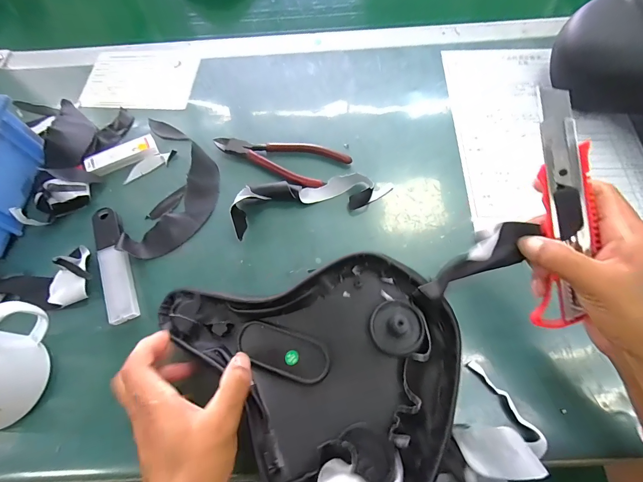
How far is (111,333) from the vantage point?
30.7 centimetres

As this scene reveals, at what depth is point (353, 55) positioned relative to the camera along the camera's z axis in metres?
0.452

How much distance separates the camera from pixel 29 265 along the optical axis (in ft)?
1.100

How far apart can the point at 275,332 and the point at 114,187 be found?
27.6 centimetres

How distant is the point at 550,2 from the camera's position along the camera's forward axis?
0.990 m

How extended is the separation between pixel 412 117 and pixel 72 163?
41.0 cm

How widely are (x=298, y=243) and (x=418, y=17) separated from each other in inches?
45.75

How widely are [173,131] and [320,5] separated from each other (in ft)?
1.073

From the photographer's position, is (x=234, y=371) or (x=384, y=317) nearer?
(x=234, y=371)

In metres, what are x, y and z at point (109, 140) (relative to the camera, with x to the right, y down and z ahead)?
(-0.268, -0.127, 0.405)

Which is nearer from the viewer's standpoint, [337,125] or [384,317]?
[384,317]

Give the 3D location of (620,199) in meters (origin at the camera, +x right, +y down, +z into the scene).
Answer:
(0.201, -0.028, 0.217)

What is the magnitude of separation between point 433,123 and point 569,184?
20.6 centimetres

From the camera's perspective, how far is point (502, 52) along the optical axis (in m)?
0.452

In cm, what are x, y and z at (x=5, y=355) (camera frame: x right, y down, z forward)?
(-25.1, 9.1, 25.5)

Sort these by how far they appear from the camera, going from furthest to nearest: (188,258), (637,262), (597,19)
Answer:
(597,19) > (188,258) > (637,262)

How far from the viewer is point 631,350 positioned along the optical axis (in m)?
0.202

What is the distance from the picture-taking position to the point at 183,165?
1.271 ft

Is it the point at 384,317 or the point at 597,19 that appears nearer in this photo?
the point at 384,317

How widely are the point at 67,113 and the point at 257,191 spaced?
0.945ft

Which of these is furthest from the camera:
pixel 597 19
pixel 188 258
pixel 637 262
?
pixel 597 19

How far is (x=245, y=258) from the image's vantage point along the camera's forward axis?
1.096ft

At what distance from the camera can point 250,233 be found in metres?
0.343
